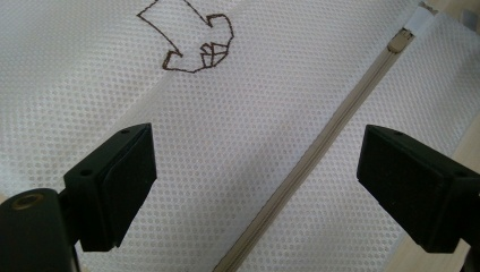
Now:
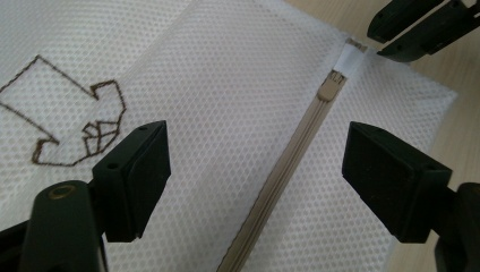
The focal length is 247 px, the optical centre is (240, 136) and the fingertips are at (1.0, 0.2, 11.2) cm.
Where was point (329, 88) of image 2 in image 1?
[398, 42]
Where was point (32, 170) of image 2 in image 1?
[162, 73]
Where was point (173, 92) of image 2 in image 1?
[271, 28]
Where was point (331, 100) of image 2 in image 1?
[399, 52]
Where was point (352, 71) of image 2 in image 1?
[421, 31]
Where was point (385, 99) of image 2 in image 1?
[447, 57]
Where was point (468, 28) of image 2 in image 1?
out of view
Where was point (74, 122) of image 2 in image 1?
[194, 41]
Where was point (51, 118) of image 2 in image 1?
[178, 36]
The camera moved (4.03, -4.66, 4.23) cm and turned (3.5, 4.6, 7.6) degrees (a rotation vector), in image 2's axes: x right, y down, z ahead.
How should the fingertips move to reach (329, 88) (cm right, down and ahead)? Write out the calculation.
Same point in image 1: (398, 42)
Lens distortion: small
With the camera's turn undone = (398, 42) rotated by (-3.5, -4.6, -7.6) degrees = (357, 45)
Shift in y = 45 - 88 = -43 px
Pixels from centre = 45 - 136 = -91 px
Depth = (focal length * move down - pixels from centre * move ahead) / shift = (247 * (-4.66) - (-91) * 4.23) / (-43) = (-1151.02 - (-384.93)) / (-43) = -766.09 / (-43) = 17.8 cm
Right of the camera = (x - centre x) * depth / focal length = (329 - 240) * 17.8 / 247 = 6.4 cm
Down from the camera = (y - centre y) * depth / focal length = (88 - 136) * 17.8 / 247 = -3.5 cm
From the fingertips = (right, down, depth) - fingertips = (6.4, -3.5, 17.8) - (1.0, 0.2, 11.2) = (5.4, -3.7, 6.6) cm
Would closing now pinch that exact spot? no
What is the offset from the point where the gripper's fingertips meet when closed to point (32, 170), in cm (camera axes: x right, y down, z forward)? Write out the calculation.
Same point in image 1: (162, 73)
Lens distortion: small
With the camera's turn undone = (162, 73) rotated by (-3.5, -4.6, -7.6) degrees = (134, 99)
Shift in x = 134 - 32 = 102 px
Pixels from centre = 134 - 240 = -106 px
Depth = (focal length * move right - pixels from centre * move ahead) / shift = (247 * 4.03 - (-106) * 4.23) / 102 = (995.41 - (-448.38)) / 102 = 1443.79 / 102 = 14.2 cm
Right of the camera = (x - centre x) * depth / focal length = (32 - 240) * 14.2 / 247 = -12.0 cm
Down from the camera = (y - centre y) * depth / focal length = (170 - 136) * 14.2 / 247 = 2.0 cm
From the fingertips = (right, down, depth) - fingertips = (-12.0, 2.0, 14.2) - (1.0, 0.2, 11.2) = (-13.0, 1.8, 3.0) cm
Would closing now pinch that exact spot? no
